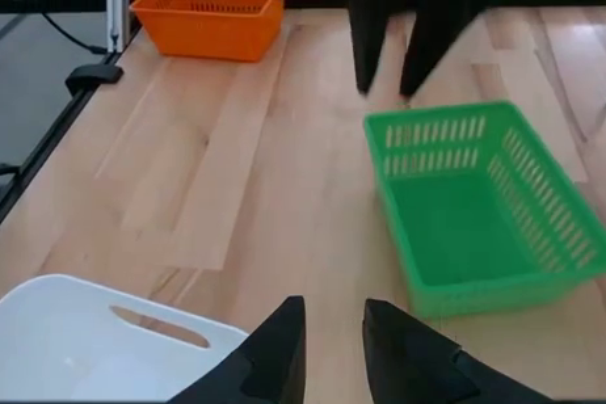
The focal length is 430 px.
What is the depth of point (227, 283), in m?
0.29
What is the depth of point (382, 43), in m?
0.21
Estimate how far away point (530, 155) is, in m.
0.28
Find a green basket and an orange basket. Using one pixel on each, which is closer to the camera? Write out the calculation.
Green basket: pixel (501, 236), depth ≈ 30.5 cm
Orange basket: pixel (198, 28), depth ≈ 45.4 cm
Comparison: 30.5 < 45.4
Closer: green basket
